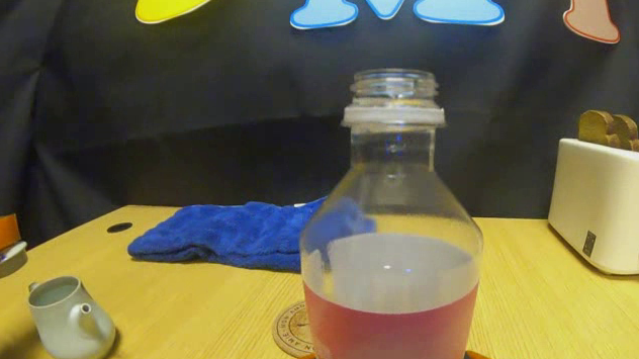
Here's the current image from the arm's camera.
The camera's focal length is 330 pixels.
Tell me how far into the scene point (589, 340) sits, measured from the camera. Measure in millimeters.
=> 148
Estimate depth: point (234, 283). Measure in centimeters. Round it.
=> 31
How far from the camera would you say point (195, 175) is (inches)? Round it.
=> 24
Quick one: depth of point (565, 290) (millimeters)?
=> 225
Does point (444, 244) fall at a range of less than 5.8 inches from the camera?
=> yep
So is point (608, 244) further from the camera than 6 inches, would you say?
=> yep
